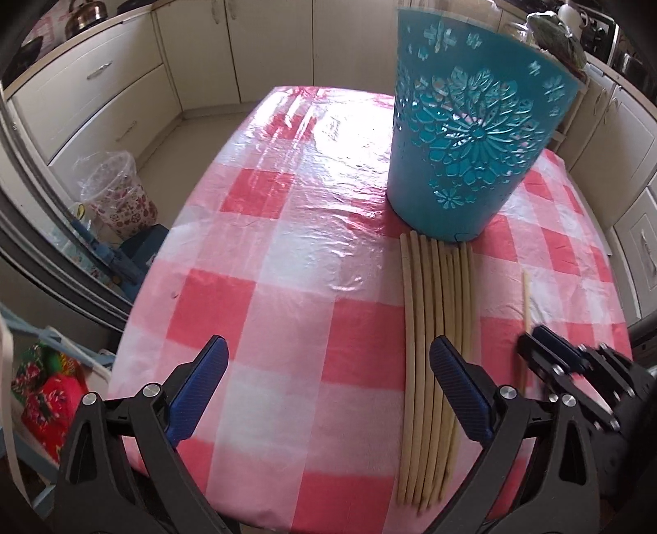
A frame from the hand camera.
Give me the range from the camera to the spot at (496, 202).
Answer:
0.146 metres
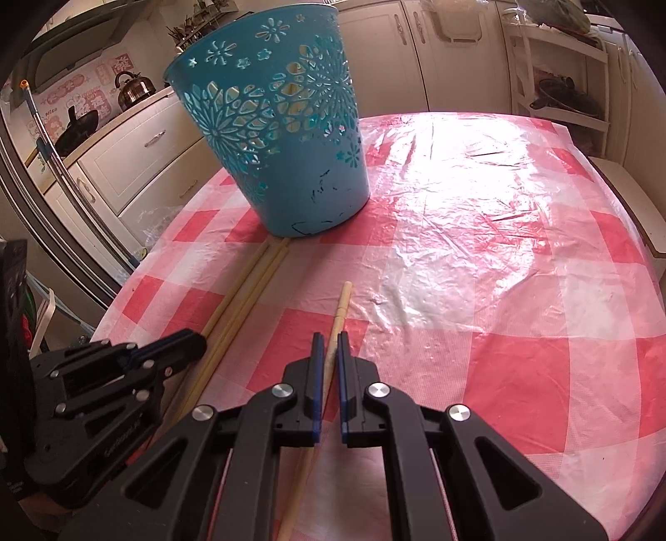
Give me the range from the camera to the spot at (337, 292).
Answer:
0.157 metres
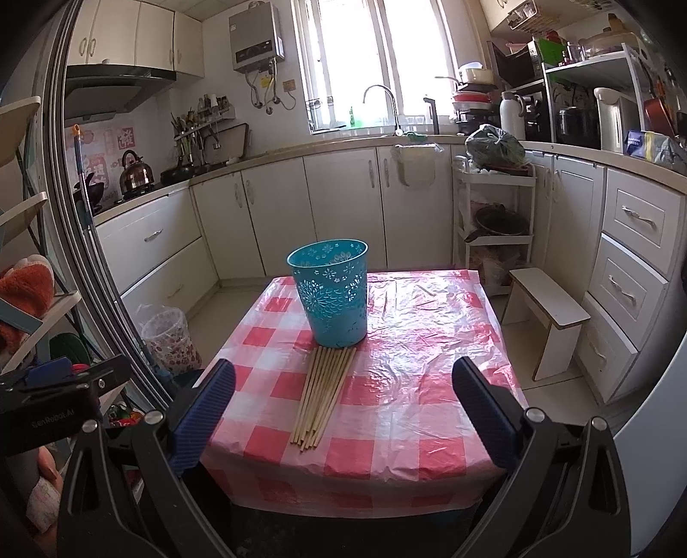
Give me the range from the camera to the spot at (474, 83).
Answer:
1.095 metres
